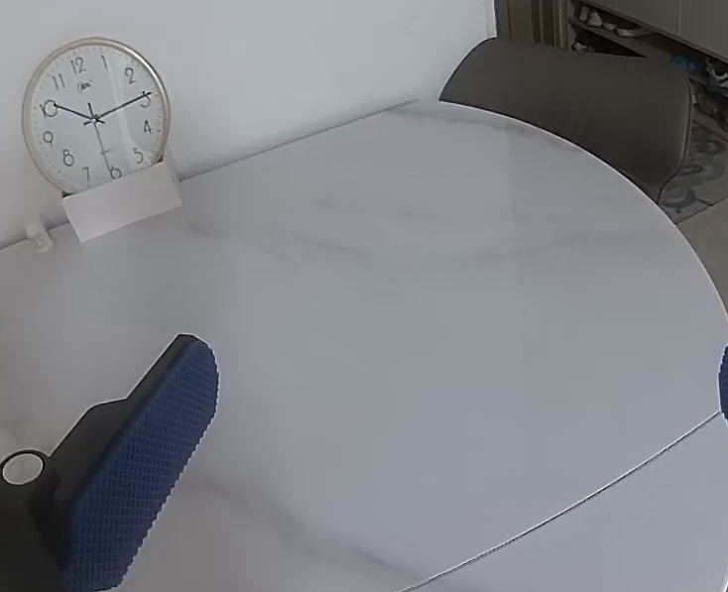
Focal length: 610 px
Can you estimate how far the point at 119,71 is from the point at 688,363? Report lengths in inches. Round it. Number only.

35

Does the point at 424,269 sit beyond the 13 inches mark from the camera?

Yes

The point at 162,159 or the point at 600,228, farther from camera?

point at 162,159

